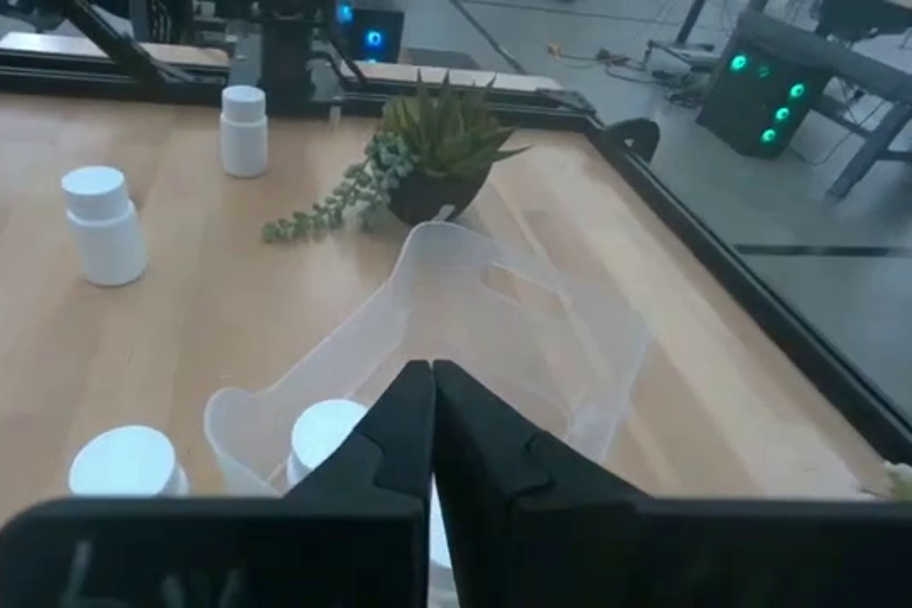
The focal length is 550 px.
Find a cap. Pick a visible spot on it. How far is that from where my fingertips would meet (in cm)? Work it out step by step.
Where the fingertips would meet: at (434, 397), depth ≈ 10.9 cm
Cap: at (124, 465), depth ≈ 20.0 cm
Forward = object depth - fingertip depth = 20.0 - 10.9 = 9.1 cm
Right of the fingertips ≈ -10.5 cm
Down from the fingertips ≈ 4.0 cm
Straight-line distance = √(forward² + right² + down²) = √(9.1² + (-10.5)² + 4.0²) = 14.5 cm
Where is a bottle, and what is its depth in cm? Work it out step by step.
Position in the image: (244, 124)
Edge pixels: (244, 86), (244, 176)
Apparent size = 176 - 86 = 90 px
True size ≈ 7.5 cm
Depth = focal length · true size / apparent size = 550 · 7.5 / 90 = 45.8 cm
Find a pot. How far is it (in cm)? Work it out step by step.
Position in the image: (428, 196)
Edge pixels: (390, 199), (474, 195)
Apparent size = √((474 - 390)² + (199 - 195)²) = 84 px
True size ≈ 7.0 cm
Depth = focal length · true size / apparent size = 550 · 7.0 / 84 = 45.8 cm
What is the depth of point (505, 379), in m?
0.35
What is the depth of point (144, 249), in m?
0.38
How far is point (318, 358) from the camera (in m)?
0.28
